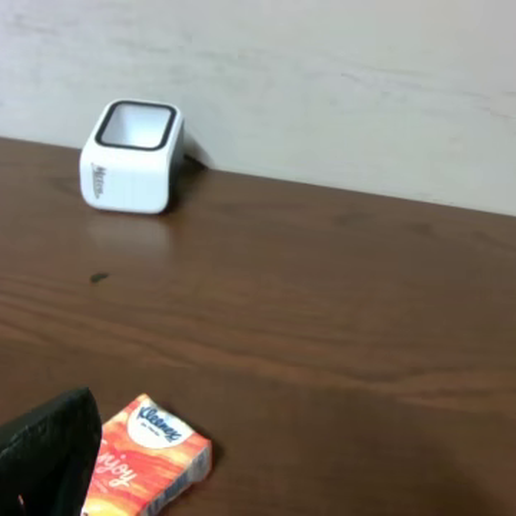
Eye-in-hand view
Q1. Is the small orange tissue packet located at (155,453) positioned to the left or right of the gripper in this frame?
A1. left

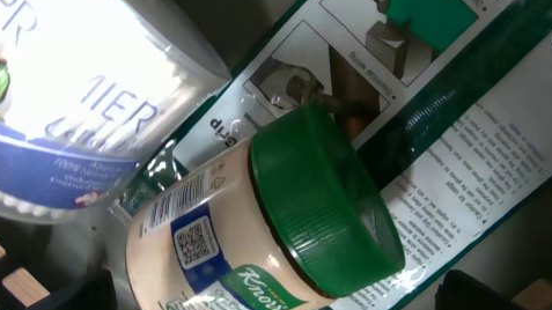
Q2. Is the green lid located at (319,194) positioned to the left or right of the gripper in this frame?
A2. right

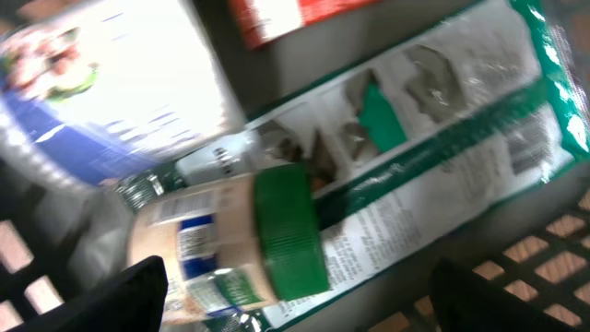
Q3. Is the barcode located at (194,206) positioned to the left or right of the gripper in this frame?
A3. left

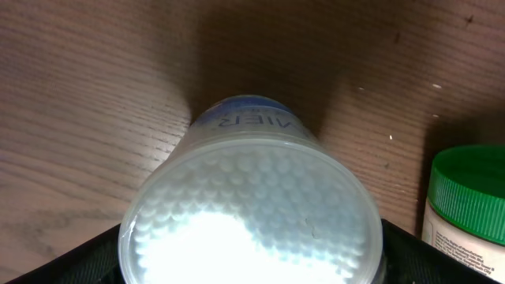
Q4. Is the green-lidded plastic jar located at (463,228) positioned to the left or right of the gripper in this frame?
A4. right

